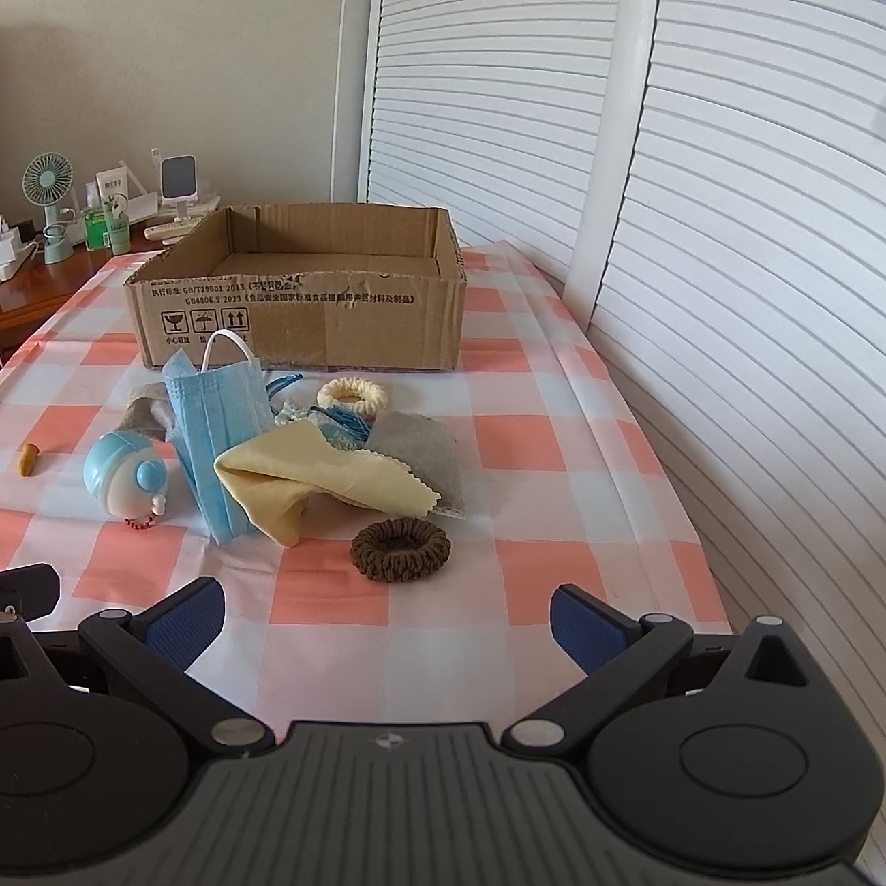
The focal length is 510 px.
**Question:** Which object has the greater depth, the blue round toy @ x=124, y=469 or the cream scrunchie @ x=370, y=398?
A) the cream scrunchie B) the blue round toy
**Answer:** A

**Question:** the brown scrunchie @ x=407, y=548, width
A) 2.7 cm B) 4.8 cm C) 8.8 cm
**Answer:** B

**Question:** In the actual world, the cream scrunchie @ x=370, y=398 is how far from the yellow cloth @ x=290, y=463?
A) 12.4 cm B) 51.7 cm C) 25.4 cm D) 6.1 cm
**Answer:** A

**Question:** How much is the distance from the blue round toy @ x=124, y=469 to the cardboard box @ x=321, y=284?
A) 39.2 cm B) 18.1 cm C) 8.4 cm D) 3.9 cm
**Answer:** B

